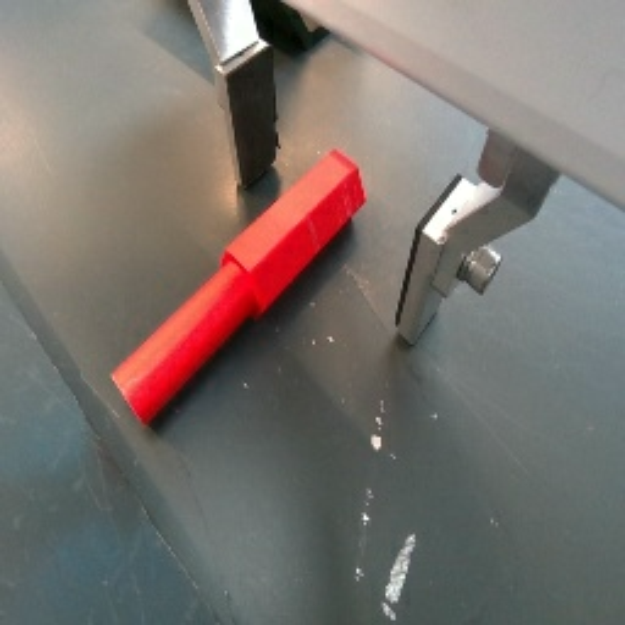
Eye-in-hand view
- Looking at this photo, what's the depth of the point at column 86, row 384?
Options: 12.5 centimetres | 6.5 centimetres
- 12.5 centimetres
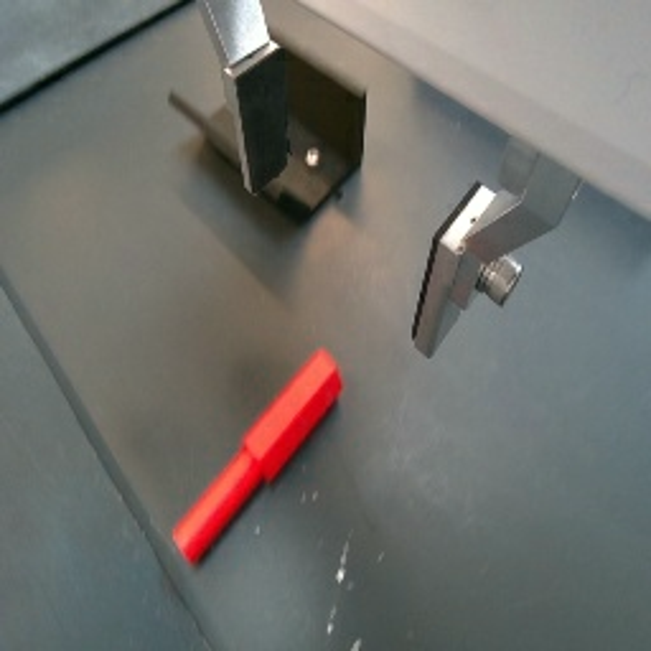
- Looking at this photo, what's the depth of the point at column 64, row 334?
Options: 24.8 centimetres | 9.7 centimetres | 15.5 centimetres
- 24.8 centimetres
